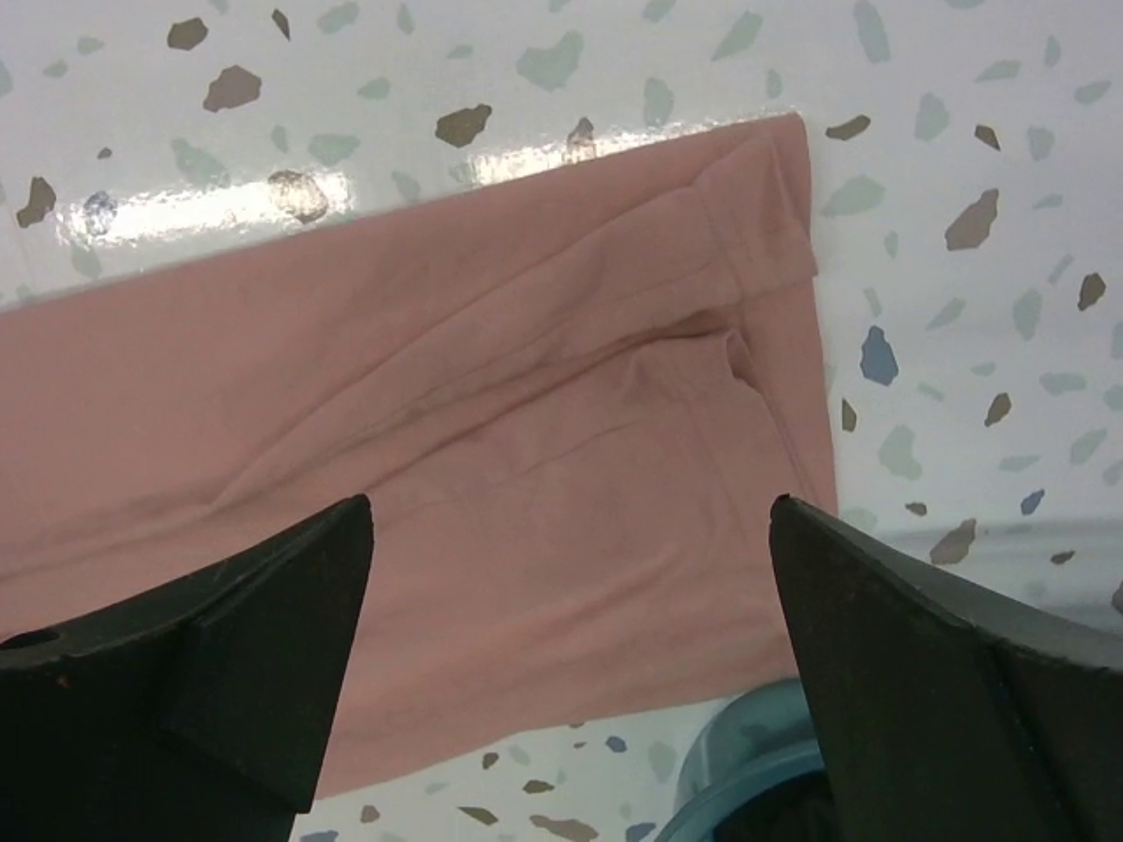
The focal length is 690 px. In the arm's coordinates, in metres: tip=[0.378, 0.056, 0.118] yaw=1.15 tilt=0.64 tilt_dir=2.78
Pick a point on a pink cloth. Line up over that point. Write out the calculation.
Pink cloth: at (558, 367)
Spot straight below the gripper: (584, 412)
Offset right in the picture: about -0.010 m
Offset up in the picture: about 0.017 m
Picture right, in the arm's axes = (cos(yaw), sin(yaw)) = (cos(1.15), sin(1.15)) = (0.408, 0.913)
Picture up, in the arm's axes = (-sin(yaw), cos(yaw)) = (-0.913, 0.408)
Move = offset right * picture right + offset up * picture up = -0.010 * (0.408, 0.913) + 0.017 * (-0.913, 0.408) = (-0.020, -0.002) m
Target = tip + move = (0.378, 0.056) + (-0.020, -0.002) = (0.358, 0.054) m
Distance to move = sqrt((-0.020)^2 + (-0.002)^2) = 0.02010 m
Lined up already (within 0.02 m)? 0.02010 >= 0.02, so no
